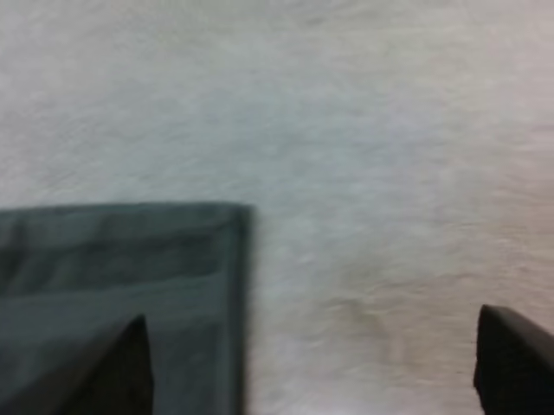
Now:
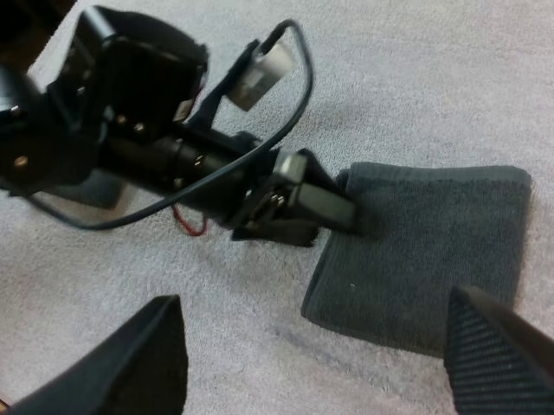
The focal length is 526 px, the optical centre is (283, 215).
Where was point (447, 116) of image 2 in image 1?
[120, 118]
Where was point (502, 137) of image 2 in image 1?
[193, 137]
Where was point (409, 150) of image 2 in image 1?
[80, 178]
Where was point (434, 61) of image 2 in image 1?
[89, 40]
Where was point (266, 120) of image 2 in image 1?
out of view
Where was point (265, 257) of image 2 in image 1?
out of view
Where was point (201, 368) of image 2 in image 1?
out of view
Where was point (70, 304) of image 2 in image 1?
out of view
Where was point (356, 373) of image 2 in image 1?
out of view
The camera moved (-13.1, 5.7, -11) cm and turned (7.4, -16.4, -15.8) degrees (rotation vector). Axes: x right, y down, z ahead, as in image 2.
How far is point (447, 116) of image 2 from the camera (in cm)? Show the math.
In image 1: (120, 118)
Lens distortion: small
Without the rotation = (120, 118) rotated by (-7.4, 16.4, 15.8) degrees = (297, 171)
Shift in x = 297 − 447 = -150 px
Pixels from centre = 297 − 283 = 14 px
Depth = (focal length × move right − pixels from centre × move ahead) / shift = (526 × (-13.1) − 14 × (-11)) / (-150) = (-6890.6 − (-154)) / (-150) = -6736.6 / (-150) = 44.9 cm
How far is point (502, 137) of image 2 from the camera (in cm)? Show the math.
In image 1: (193, 137)
Lens distortion: small
Without the rotation = (193, 137) rotated by (-7.4, 16.4, 15.8) degrees = (358, 205)
Shift in x = 358 − 502 = -144 px
Pixels from centre = 358 − 283 = 75 px
Depth = (focal length × move right − pixels from centre × move ahead) / shift = (526 × (-13.1) − 75 × (-11)) / (-144) = (-6890.6 − (-825)) / (-144) = -6065.6 / (-144) = 42.1 cm
